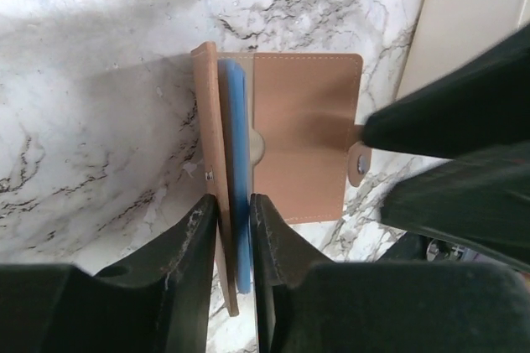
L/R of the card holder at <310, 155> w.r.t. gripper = right
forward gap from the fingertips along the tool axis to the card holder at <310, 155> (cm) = 6
